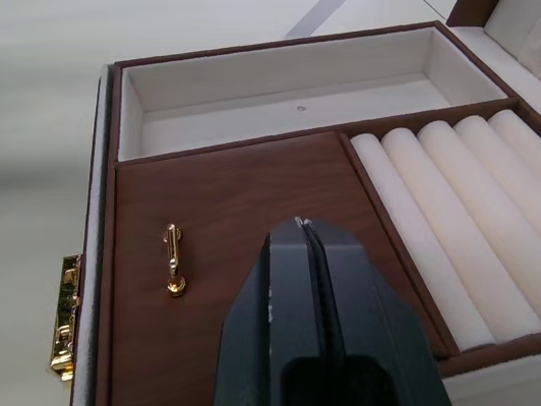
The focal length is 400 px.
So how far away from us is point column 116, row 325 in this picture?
97 mm.
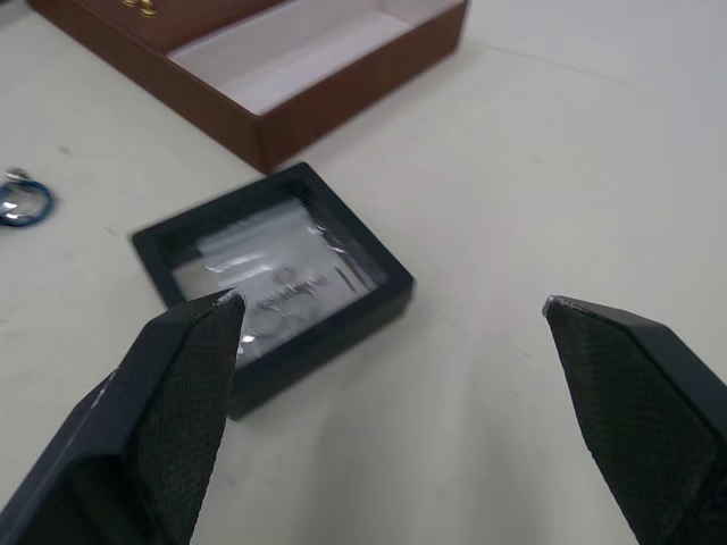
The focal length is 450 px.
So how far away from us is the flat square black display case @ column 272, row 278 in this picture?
154 mm.
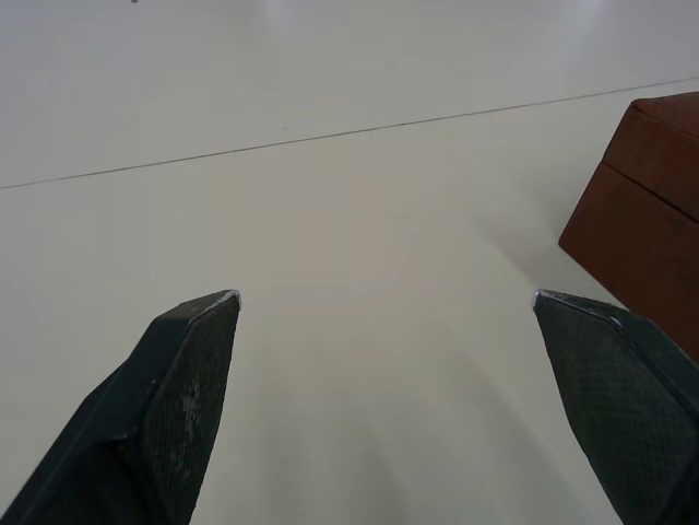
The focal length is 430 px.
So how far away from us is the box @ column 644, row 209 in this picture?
185 mm.
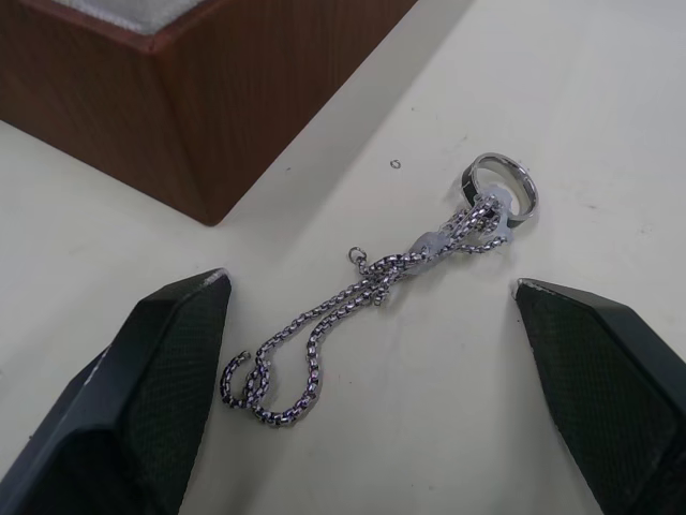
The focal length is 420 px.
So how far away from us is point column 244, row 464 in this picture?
80 mm.
